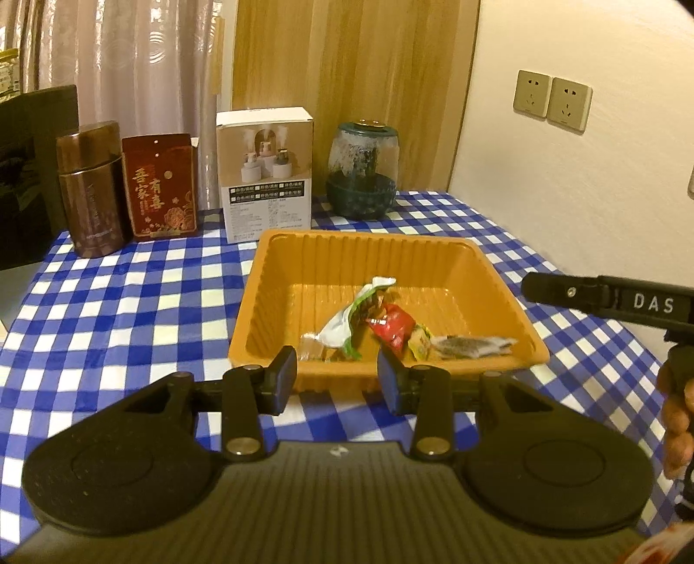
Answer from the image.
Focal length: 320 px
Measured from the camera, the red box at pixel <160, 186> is 16 inches away.
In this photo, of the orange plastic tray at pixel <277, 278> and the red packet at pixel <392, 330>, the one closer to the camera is the red packet.
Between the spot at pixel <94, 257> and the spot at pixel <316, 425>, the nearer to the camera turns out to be the spot at pixel <316, 425>.
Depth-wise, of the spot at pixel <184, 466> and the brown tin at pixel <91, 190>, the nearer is the spot at pixel <184, 466>.
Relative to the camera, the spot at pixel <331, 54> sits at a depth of 19 inches.
